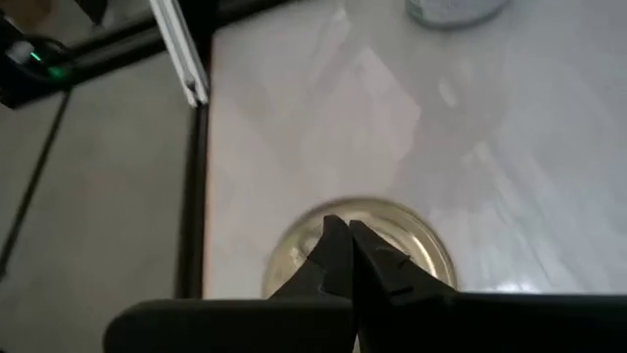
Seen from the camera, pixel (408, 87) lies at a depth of 23.6cm.
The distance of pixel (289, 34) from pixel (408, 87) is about 13.9cm.
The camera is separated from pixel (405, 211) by 19.1cm.
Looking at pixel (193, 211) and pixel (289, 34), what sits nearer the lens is pixel (193, 211).
